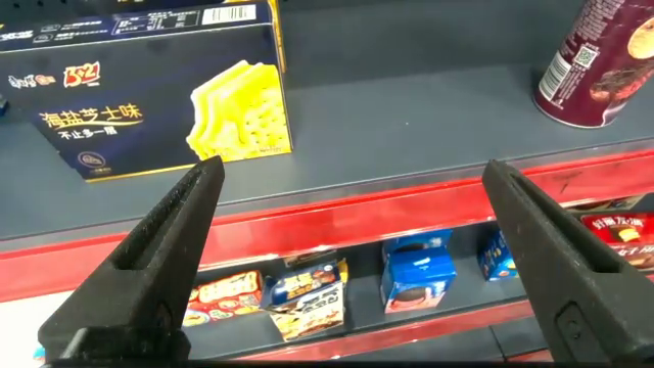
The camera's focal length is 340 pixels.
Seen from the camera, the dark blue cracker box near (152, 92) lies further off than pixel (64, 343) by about 14.7 cm.
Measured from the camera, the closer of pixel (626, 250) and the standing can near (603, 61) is the standing can near (603, 61).
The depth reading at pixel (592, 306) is 7.4 cm.
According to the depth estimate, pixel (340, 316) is 51.9 cm from the camera.
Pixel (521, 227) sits 10.0 cm from the camera.
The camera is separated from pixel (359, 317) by 56.4 cm.
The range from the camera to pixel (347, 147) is 26.8 cm.
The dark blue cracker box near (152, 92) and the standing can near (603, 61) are 30.6 cm apart.
